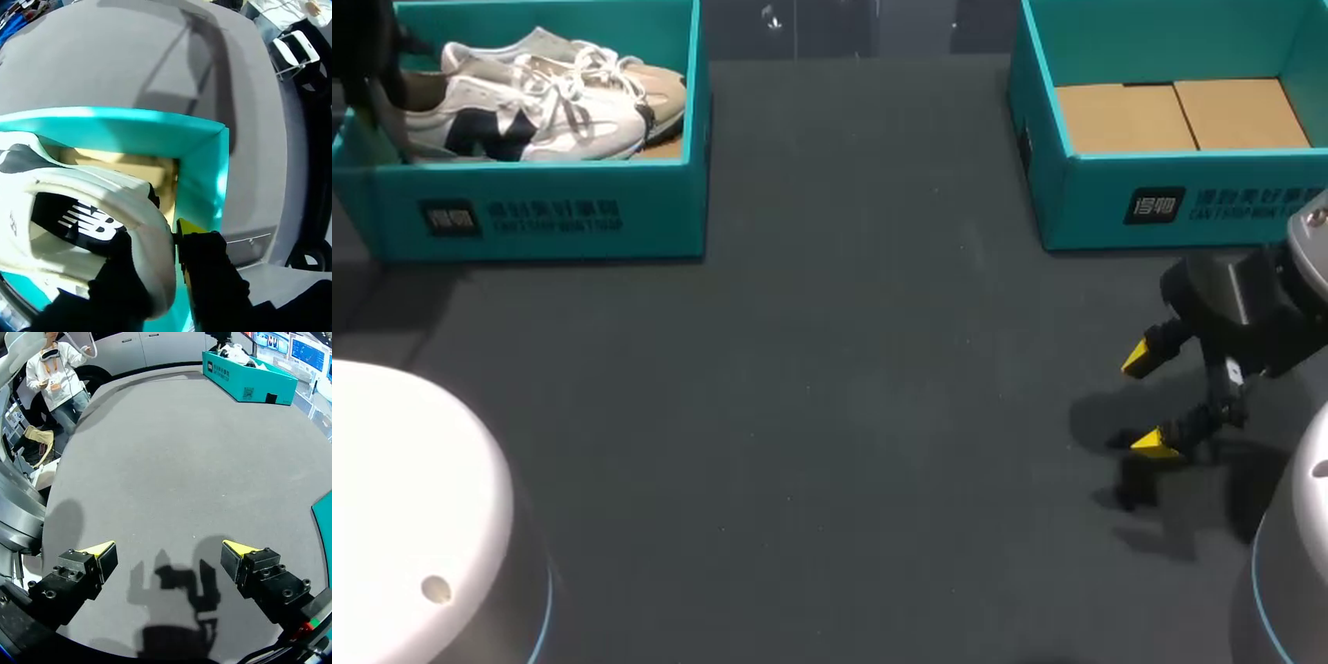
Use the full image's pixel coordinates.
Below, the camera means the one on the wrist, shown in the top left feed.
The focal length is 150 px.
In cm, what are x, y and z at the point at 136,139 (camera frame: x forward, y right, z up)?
(14.3, -3.0, 2.7)

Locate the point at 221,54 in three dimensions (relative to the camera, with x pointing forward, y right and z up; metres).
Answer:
(0.260, 0.130, 0.270)

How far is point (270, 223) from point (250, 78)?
36.0 centimetres

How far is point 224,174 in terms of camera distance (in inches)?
4.06

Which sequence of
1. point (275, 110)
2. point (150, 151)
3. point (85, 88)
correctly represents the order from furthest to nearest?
point (275, 110)
point (85, 88)
point (150, 151)

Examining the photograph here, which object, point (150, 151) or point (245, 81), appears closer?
point (150, 151)

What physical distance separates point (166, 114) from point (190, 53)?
0.266 meters

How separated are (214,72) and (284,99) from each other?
1689 millimetres

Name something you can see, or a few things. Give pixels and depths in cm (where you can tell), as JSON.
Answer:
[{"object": "sneaker", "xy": [61, 201]}, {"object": "box wall", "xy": [203, 166], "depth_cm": 13.4}]

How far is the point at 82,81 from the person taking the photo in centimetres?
22.2

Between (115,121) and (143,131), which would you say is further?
(143,131)

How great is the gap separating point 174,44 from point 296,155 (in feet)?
5.672

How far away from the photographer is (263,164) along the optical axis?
265mm

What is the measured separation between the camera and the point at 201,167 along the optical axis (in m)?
0.137

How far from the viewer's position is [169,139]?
13.4 cm

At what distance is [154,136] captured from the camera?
129 millimetres

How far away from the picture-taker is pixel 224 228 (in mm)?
251

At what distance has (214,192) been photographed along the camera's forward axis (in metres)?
0.105
